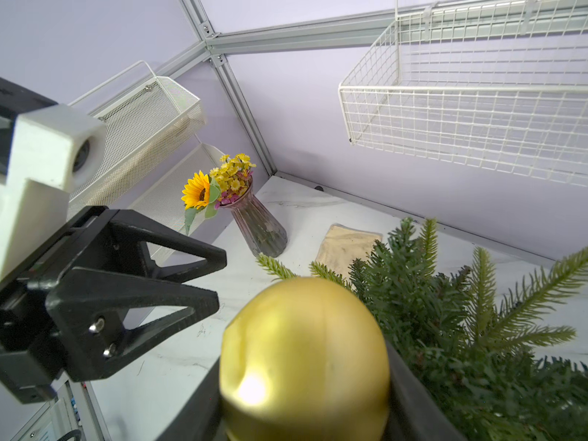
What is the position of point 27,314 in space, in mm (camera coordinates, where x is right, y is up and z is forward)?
(-133, -44, 131)

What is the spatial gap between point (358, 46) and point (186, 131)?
36.3 centimetres

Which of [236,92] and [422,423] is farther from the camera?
[236,92]

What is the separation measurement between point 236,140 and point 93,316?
706 millimetres

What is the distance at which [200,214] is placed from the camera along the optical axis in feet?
1.853

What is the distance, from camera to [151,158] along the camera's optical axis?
1.592 feet

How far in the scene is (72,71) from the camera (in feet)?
1.566

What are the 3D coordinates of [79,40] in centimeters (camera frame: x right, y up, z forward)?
(-39.7, 31.2, 47.1)

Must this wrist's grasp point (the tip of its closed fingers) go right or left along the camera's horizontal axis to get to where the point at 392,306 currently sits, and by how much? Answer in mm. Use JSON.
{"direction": "right", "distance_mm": 53}

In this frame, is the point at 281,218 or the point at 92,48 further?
the point at 281,218

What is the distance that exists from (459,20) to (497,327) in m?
0.332

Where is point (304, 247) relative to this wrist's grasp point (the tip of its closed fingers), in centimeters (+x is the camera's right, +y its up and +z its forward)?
(2.3, -1.6, 55.0)

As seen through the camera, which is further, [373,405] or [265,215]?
[265,215]

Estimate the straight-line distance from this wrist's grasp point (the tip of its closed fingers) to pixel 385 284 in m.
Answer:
0.072

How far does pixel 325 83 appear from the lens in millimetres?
510

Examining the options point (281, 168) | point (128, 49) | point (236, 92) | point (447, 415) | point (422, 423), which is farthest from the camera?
point (281, 168)

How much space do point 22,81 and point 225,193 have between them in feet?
1.229

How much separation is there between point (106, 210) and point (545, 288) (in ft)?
1.064

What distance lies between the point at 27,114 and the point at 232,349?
121mm

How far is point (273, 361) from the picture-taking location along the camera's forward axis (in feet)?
0.231

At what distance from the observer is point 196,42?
1.994ft

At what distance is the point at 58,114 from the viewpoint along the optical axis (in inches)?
4.46

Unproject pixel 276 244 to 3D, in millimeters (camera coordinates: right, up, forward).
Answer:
(-44, -56, 644)

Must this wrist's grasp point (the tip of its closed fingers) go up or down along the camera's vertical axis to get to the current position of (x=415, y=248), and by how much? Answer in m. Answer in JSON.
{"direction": "up", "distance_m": 0.034}

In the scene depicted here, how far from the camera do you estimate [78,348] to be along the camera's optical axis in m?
0.137

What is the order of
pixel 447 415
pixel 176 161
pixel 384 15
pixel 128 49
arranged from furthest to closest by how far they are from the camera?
pixel 176 161, pixel 128 49, pixel 384 15, pixel 447 415

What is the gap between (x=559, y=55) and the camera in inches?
10.60
